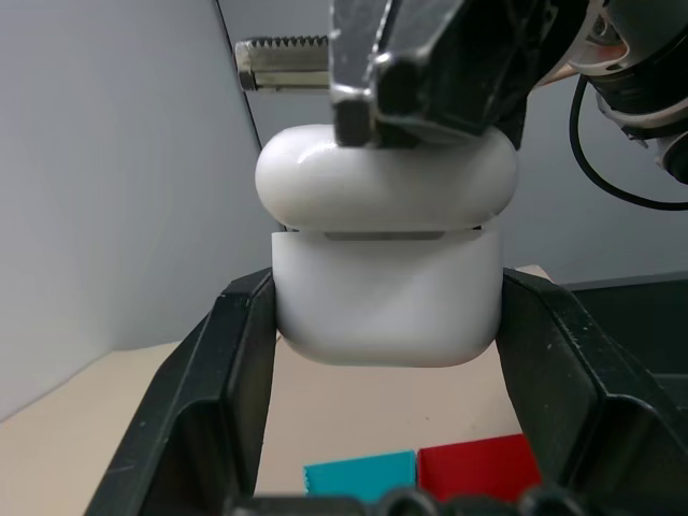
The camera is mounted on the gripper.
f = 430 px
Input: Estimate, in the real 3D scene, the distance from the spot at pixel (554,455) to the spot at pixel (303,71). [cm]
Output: 8.6cm
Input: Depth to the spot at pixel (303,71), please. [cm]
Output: 8.9cm
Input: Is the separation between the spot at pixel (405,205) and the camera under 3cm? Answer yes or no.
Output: No
